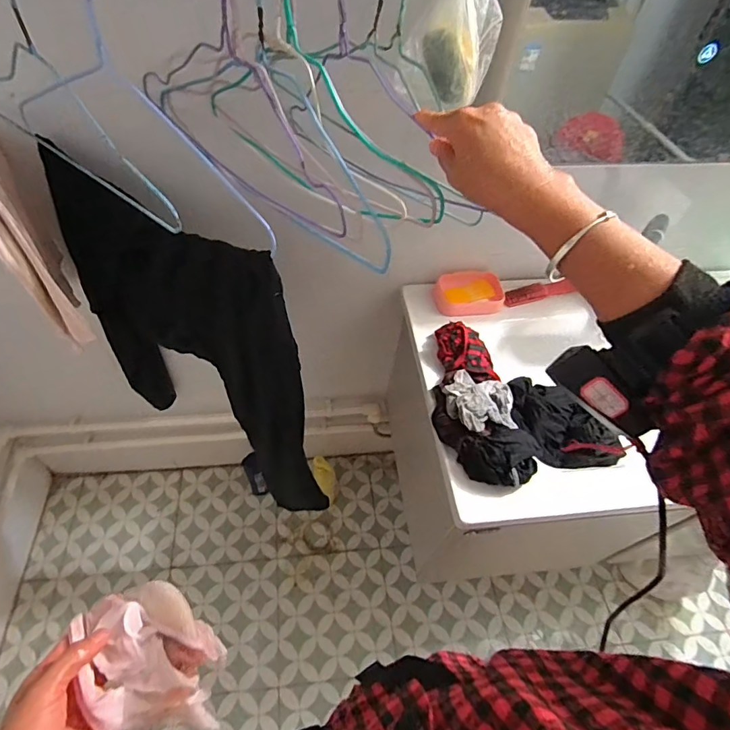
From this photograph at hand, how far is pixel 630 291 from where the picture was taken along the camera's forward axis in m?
0.306

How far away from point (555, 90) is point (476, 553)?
6.498ft

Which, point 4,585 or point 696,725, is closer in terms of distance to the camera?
point 696,725

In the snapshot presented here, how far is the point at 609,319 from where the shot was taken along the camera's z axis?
1.068 feet

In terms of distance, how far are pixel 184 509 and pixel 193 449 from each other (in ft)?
0.612

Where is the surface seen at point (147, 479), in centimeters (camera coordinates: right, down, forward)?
(-68.6, 35.7, 141.8)

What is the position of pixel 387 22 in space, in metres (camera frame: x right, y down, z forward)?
(0.022, -0.343, 0.448)

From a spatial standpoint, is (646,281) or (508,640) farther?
(508,640)

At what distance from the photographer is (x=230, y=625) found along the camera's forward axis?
120.2 cm

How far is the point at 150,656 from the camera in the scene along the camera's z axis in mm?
403

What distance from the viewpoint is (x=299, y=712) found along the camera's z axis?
1114 millimetres

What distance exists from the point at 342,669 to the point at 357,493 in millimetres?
458

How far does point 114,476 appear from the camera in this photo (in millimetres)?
1410

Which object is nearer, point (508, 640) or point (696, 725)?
point (696, 725)

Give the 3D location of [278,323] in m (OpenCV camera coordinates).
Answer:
(-0.112, -0.055, 0.583)

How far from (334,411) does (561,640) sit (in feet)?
2.788

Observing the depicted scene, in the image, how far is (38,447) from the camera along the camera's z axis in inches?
48.10

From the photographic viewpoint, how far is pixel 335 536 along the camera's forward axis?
1365mm

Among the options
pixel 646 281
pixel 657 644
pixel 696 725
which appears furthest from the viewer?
pixel 657 644

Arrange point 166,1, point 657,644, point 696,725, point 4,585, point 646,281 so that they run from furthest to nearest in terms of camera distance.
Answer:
point 657,644
point 4,585
point 166,1
point 646,281
point 696,725

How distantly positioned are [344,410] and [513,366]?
0.502m

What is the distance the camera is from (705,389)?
0.281m

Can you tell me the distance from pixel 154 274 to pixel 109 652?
1.496 feet
